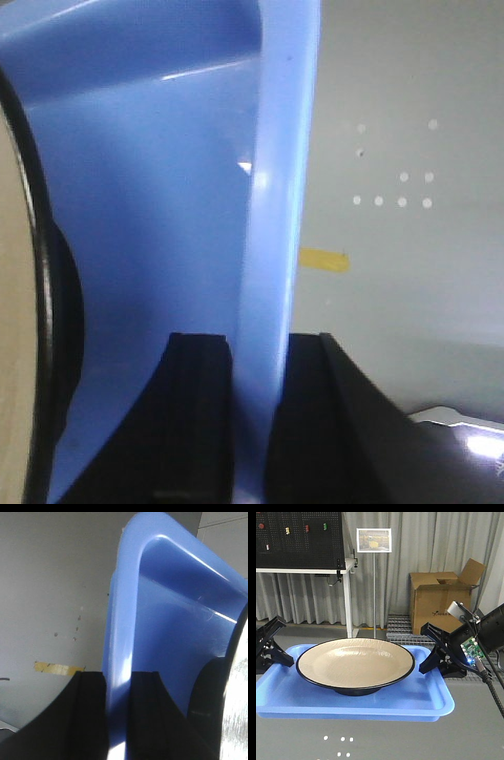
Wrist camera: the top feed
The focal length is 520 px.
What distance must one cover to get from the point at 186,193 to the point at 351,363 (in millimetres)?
135

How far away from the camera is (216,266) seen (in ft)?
0.707

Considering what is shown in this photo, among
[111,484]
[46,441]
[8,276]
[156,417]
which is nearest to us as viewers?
[111,484]

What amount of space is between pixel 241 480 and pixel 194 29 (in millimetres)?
165

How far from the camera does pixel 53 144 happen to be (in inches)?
9.83

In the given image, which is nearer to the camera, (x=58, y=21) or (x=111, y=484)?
(x=111, y=484)

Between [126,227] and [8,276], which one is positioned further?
[126,227]

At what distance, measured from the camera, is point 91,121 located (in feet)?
0.823

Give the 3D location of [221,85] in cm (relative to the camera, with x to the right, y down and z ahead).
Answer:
(-1.3, -6.9, 21.5)

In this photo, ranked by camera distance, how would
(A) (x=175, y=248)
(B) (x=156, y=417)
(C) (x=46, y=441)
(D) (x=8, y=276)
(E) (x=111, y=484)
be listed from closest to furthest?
(E) (x=111, y=484) < (B) (x=156, y=417) < (C) (x=46, y=441) < (D) (x=8, y=276) < (A) (x=175, y=248)

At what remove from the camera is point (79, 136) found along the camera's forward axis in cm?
25.4

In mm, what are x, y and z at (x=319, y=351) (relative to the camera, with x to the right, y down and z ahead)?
(14, 20, 108)

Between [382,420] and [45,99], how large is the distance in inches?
9.29

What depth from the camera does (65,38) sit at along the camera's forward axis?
217mm

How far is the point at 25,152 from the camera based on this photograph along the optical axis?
0.420ft

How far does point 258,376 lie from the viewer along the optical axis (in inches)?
4.10

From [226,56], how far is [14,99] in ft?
0.302

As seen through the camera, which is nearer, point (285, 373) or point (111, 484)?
point (111, 484)

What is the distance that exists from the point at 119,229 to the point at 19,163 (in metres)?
0.112

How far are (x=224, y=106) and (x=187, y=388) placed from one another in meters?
0.138

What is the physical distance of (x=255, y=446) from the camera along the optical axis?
0.103 m

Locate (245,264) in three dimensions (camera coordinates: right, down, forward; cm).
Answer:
(-0.2, 0.3, 11.6)

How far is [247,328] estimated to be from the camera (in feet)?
0.354
